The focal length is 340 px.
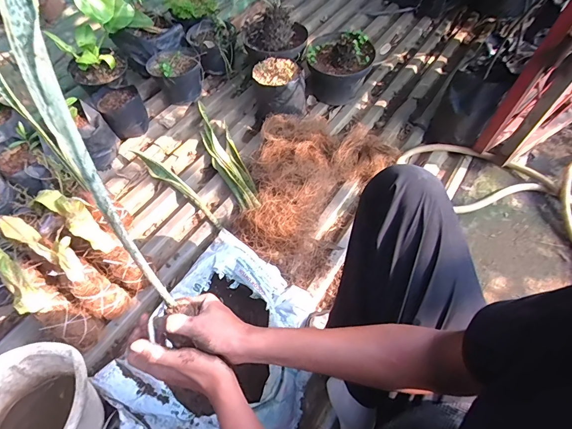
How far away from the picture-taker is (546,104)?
87.0cm

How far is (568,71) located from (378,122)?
475 millimetres

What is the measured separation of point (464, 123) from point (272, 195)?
0.594 meters

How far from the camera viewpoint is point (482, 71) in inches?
35.55

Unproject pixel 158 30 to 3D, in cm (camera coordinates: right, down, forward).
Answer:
(-42.9, -62.0, 113.7)

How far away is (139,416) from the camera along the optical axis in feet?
2.106

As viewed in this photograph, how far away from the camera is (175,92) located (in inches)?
41.87

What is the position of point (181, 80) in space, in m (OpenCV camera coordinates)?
(-0.319, -0.410, 1.036)

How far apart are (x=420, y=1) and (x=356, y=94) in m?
0.680

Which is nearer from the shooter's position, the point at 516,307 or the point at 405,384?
the point at 516,307

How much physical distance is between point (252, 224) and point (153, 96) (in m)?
0.638

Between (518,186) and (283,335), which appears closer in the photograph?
(283,335)

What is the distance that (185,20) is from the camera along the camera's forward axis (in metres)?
1.182

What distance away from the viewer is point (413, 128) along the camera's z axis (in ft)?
3.550

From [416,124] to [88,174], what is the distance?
0.994 metres

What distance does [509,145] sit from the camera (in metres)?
1.004

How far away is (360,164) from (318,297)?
38.6cm

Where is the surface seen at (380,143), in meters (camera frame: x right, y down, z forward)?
(0.248, -0.185, 0.886)

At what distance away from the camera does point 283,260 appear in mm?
811

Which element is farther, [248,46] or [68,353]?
[248,46]

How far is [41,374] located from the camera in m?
0.634

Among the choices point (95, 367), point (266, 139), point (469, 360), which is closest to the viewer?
point (469, 360)

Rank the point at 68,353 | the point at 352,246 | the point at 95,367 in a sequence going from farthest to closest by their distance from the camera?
1. the point at 95,367
2. the point at 68,353
3. the point at 352,246
